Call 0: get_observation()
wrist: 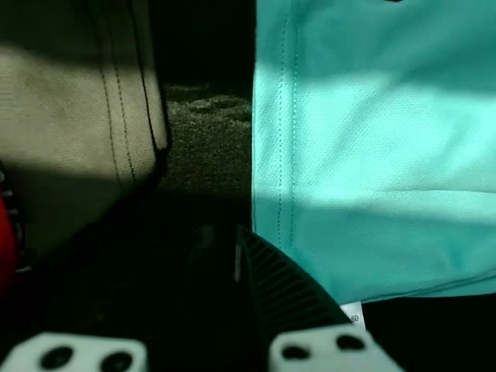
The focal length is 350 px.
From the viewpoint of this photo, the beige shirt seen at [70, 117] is 15 cm away.
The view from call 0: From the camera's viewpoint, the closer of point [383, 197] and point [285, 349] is point [285, 349].
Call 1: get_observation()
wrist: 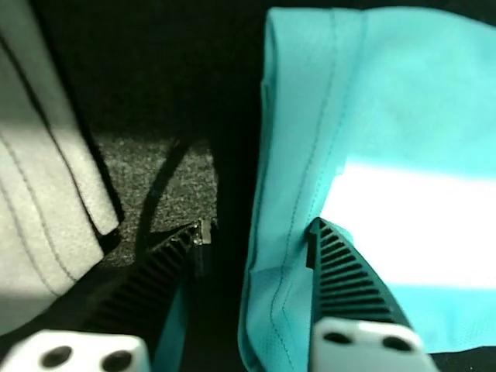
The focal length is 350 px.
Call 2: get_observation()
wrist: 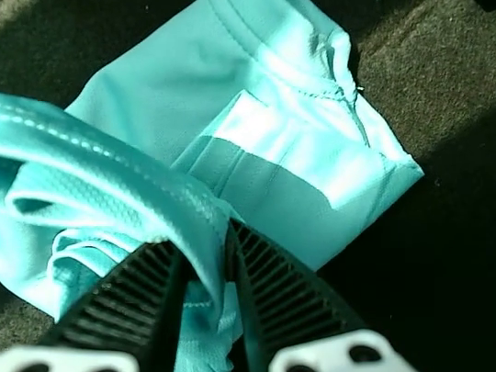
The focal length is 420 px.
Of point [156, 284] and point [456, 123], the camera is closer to point [156, 284].
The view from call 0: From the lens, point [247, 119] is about 16 cm away.
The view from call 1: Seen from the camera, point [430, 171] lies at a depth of 13 cm.
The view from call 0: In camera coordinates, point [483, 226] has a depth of 16 cm.
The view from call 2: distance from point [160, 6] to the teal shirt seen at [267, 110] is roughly 7 cm
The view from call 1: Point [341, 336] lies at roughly 8 cm from the camera.
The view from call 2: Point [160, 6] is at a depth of 19 cm.
